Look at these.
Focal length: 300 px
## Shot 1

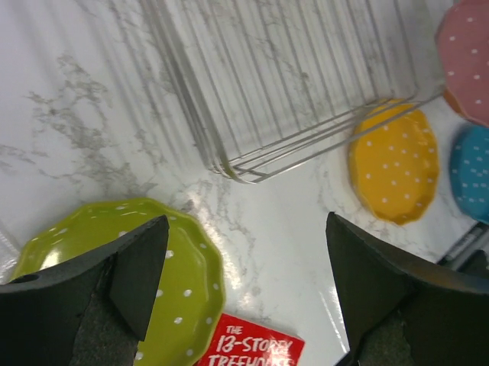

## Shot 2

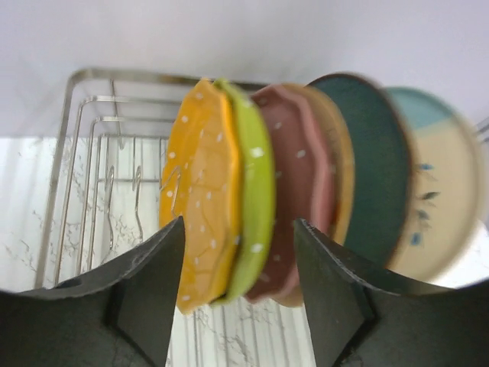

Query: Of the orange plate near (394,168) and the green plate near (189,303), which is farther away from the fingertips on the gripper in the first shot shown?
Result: orange plate
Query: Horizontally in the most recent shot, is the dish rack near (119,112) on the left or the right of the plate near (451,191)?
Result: left
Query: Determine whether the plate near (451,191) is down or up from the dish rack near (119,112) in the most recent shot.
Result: down
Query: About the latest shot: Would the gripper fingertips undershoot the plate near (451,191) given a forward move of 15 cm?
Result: No
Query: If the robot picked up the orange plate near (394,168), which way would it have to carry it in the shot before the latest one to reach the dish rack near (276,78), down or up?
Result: up
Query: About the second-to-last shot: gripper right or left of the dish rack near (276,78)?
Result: left
